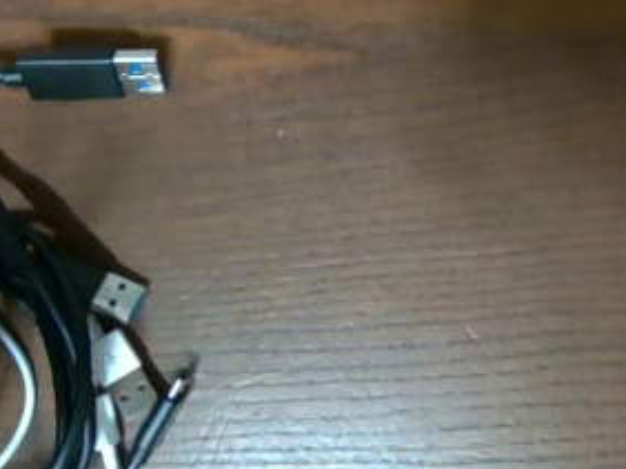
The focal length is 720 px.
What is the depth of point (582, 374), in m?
0.214
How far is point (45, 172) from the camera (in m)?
0.219
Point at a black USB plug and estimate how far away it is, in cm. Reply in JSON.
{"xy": [72, 72], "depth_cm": 20.7}
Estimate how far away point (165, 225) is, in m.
0.218
